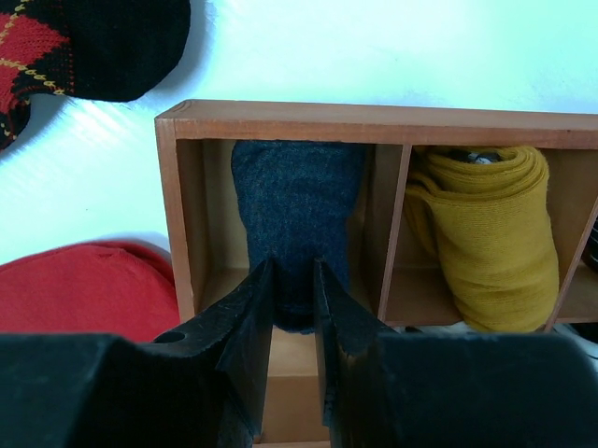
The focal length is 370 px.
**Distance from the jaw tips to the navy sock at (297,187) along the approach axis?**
2.0 centimeters

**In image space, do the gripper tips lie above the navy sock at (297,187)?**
no

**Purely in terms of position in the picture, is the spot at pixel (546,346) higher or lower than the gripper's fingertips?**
lower

